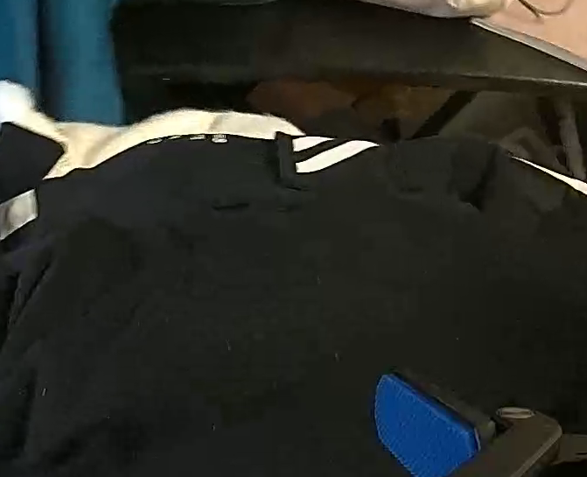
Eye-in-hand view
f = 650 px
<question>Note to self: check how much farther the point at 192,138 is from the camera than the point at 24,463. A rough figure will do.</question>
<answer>About 158 millimetres.</answer>
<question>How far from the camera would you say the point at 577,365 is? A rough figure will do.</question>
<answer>That's 238 millimetres.</answer>
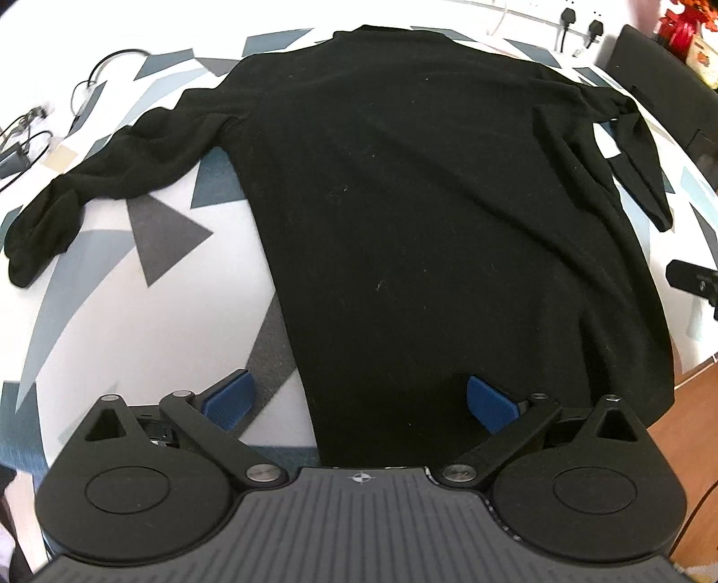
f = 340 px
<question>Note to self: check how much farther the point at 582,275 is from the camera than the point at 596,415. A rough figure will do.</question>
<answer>About 111 millimetres.</answer>
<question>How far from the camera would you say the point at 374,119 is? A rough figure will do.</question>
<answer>That's 245 millimetres.</answer>
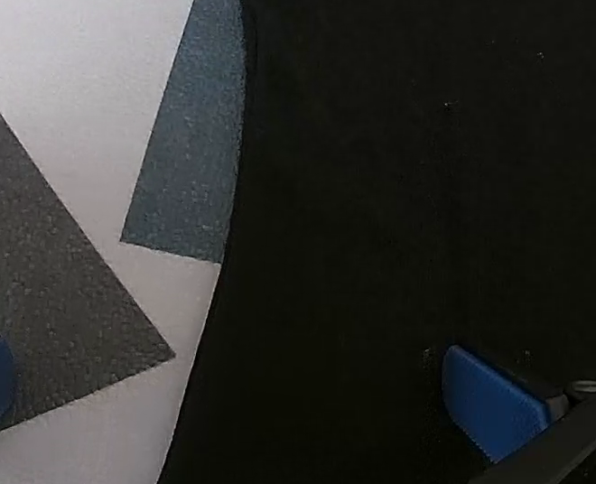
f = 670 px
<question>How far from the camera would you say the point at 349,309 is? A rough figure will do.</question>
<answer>That's 164 millimetres.</answer>
